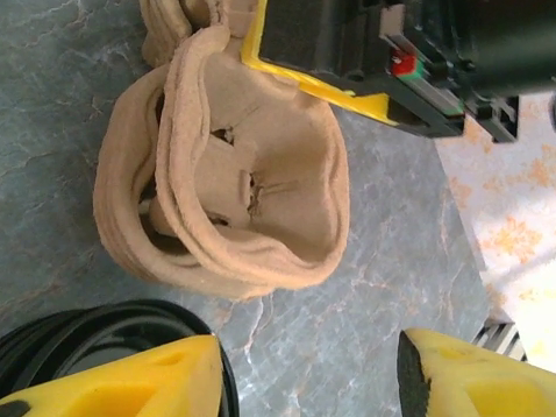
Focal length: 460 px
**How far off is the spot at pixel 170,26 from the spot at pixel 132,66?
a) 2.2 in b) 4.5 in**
a

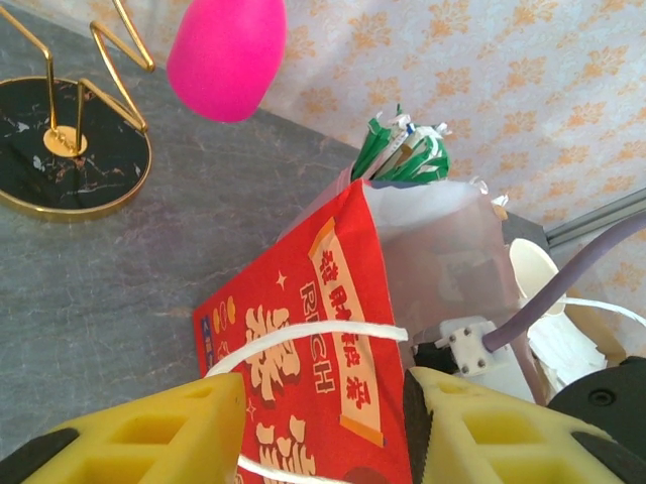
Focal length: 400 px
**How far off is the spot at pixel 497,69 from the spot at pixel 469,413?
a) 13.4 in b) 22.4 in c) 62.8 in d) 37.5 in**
b

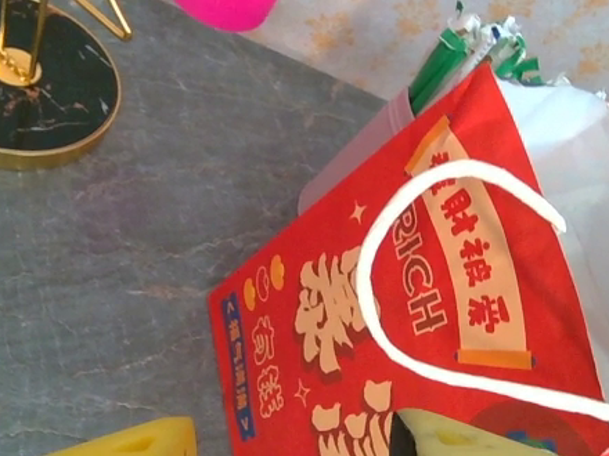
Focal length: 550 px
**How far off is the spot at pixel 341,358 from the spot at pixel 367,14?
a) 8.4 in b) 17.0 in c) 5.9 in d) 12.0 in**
b

